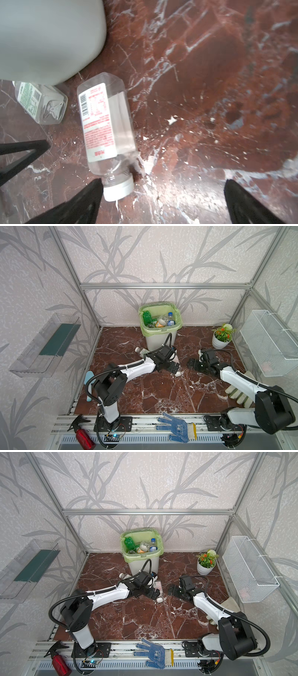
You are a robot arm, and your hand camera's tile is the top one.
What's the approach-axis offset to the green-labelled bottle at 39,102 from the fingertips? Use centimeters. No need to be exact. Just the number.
16
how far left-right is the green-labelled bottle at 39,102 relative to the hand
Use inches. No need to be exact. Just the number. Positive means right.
-9
